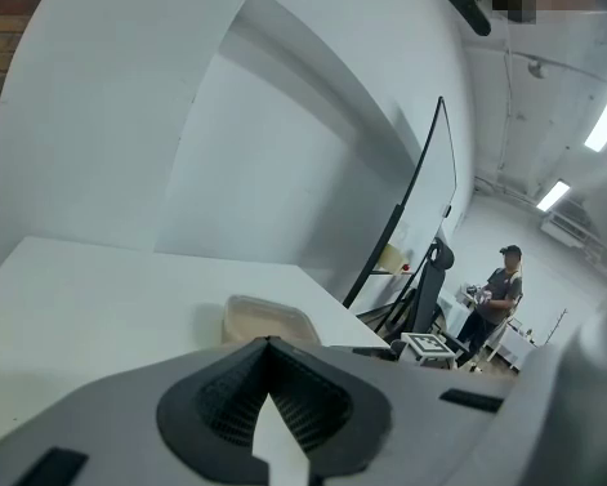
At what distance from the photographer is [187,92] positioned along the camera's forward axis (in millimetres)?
280

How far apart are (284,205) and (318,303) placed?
1.441 ft

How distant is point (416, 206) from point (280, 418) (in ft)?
3.380

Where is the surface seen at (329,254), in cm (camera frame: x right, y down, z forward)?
(15.7, 7.0, 119.1)

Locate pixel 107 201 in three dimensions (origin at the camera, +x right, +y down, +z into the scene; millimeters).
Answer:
(-381, -86, 261)

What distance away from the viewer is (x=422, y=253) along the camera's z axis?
1465 mm

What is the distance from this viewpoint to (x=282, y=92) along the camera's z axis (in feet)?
1.900

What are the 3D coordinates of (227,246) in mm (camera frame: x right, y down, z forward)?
(-293, 15, 713)

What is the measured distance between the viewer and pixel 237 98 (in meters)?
0.497

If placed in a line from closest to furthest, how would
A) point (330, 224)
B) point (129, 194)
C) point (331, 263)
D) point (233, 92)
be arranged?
point (129, 194), point (233, 92), point (330, 224), point (331, 263)

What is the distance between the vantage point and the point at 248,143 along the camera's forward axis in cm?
58.8

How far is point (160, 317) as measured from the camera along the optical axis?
23.0cm

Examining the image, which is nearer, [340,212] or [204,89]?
[204,89]

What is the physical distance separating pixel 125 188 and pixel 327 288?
1294 millimetres

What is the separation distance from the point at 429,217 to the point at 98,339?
1.534 metres

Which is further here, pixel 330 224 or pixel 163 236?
pixel 330 224

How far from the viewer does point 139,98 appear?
228 millimetres

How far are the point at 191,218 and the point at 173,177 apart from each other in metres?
0.150

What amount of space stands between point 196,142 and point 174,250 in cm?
37.0

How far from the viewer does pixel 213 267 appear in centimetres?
44.3

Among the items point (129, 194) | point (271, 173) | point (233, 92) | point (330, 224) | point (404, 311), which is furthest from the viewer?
point (404, 311)

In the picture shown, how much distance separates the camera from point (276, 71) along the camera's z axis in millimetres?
529

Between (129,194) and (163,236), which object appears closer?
(129,194)
